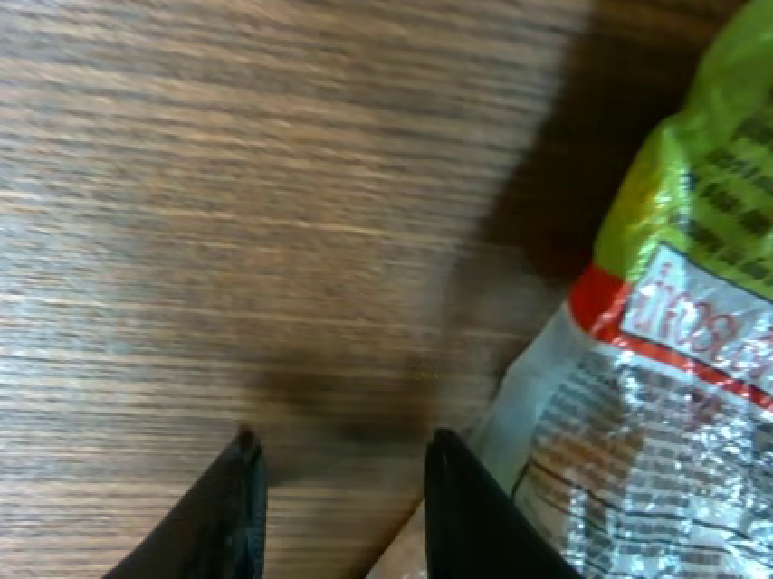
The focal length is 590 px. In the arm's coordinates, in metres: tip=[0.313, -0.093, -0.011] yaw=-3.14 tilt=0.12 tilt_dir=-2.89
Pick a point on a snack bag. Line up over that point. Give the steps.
Snack bag: pixel (699, 440)
Where the gripper would land: (341, 443)
Gap right in the image ~ 0.053 m
Gap up in the image ~ 0.009 m
Image right, in the arm's axes = (cos(yaw), sin(yaw)) = (cos(-3.14), sin(-3.14)) = (-1.000, -0.002)
Image up, in the arm's axes = (-sin(yaw), cos(yaw)) = (0.002, -1.000)
Move = gap right * image right + gap up * image up = 0.053 * (-1.000, -0.002) + 0.009 * (0.002, -1.000) = (-0.053, -0.009) m
Target = tip + move = (0.313, -0.093) + (-0.053, -0.009) = (0.260, -0.102) m
Distance to move = sqrt((-0.053)**2 + (-0.009)**2) = 0.054 m
Lined up before moving (within 0.02 m)? 0.054 >= 0.02, so no
